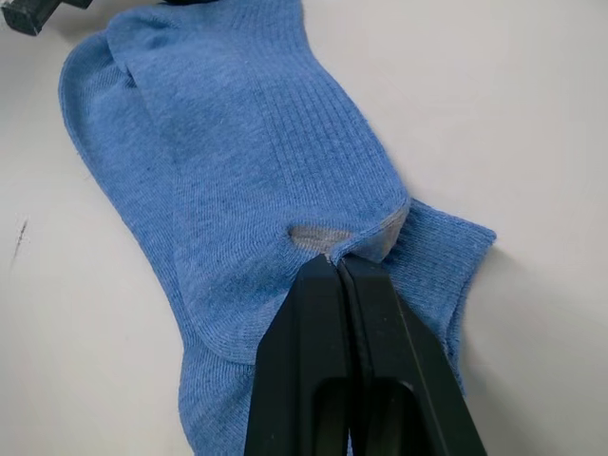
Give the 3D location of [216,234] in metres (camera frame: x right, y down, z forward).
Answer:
(-0.028, 0.002, 0.122)

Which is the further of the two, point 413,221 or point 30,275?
point 30,275

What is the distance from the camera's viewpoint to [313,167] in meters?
0.126

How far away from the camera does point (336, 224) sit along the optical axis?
112mm

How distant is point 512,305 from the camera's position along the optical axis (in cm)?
10.8

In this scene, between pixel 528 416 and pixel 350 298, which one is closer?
pixel 350 298

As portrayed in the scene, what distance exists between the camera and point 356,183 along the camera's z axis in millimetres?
120

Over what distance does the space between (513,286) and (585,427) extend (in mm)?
39

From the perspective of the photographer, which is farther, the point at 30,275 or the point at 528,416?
the point at 30,275

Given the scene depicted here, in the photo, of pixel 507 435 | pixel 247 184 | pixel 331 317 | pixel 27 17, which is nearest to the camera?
pixel 331 317

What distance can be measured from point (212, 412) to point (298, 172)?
0.077 m

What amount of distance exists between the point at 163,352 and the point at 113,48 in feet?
0.479

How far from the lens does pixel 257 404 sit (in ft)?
0.188

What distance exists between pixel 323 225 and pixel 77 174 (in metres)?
0.123

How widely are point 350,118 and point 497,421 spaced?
103mm

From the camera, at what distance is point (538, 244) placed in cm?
11.3

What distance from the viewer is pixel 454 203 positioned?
4.76 inches

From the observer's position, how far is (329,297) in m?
0.069

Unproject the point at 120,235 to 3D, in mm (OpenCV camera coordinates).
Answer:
(-71, 3, 145)

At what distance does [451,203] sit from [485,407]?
0.198 ft

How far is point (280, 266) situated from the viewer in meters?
0.107

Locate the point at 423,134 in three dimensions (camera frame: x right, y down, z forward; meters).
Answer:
(0.044, -0.034, 0.134)

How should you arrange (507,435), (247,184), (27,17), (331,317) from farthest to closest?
(27,17), (247,184), (507,435), (331,317)
